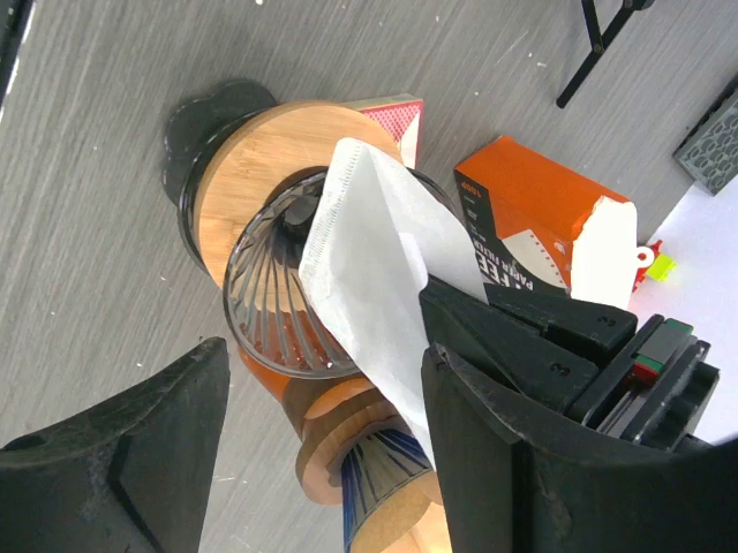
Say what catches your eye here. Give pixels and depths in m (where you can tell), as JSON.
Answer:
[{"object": "wooden collar", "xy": [238, 173], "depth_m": 0.228}, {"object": "white paper filter", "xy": [370, 242], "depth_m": 0.188}, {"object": "ribbed glass dripper", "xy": [272, 311]}, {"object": "grey table", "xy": [59, 230], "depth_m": 0.287}, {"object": "orange box", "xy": [526, 213], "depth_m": 0.374}]

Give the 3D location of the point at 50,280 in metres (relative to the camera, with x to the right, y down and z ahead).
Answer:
(-0.201, 0.002, 0.299)

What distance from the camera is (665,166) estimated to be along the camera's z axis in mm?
608

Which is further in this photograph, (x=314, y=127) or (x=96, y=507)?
(x=314, y=127)

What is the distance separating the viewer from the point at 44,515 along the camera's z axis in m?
0.053

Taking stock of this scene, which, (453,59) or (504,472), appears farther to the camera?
(453,59)

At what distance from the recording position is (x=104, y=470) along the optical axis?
0.066 meters

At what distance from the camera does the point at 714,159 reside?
0.624 meters

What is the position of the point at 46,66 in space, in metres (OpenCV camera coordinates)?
(-0.165, -0.108, 0.243)

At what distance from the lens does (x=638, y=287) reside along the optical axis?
28.16 inches

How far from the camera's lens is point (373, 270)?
19.0 cm

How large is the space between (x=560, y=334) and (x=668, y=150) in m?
0.534

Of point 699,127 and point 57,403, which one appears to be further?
point 699,127

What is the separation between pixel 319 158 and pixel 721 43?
0.513 metres

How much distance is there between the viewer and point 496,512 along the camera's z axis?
0.083 m

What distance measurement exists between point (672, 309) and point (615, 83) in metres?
0.344

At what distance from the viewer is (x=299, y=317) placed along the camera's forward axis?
0.780 ft

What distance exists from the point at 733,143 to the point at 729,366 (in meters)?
0.267
